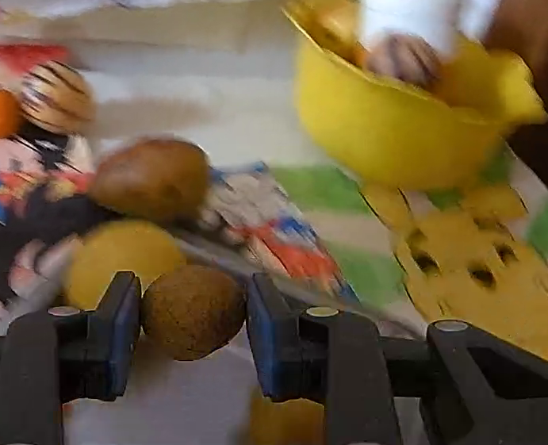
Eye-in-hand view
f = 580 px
### Range to the surface at (272, 230) in millimeters?
378

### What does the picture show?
Black gripper fingers hold a small brown, fruit-like object above a blurry, cluttered surface with other rounded items and a yellow container.

### Figure out whether the small brown fruit at pixel (193, 310) or the surface at (377, 218) is nearer the camera.
small brown fruit at pixel (193, 310)

### how far away is the surface at (430, 375) from the camera in this shot
(in millimeters)
94

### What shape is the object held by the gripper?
Roughly round, slightly oval

